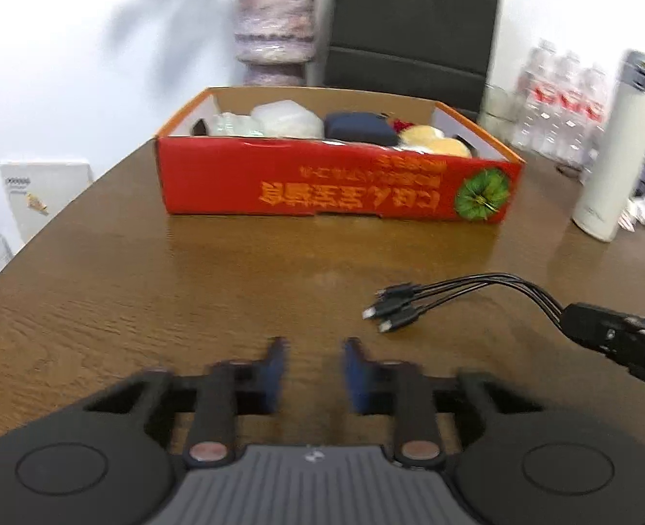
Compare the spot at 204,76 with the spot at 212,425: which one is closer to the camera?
the spot at 212,425
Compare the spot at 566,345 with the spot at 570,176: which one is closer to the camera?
the spot at 566,345
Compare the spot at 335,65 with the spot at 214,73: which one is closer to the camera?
the spot at 335,65
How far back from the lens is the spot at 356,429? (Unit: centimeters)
roughly 16.1 cm
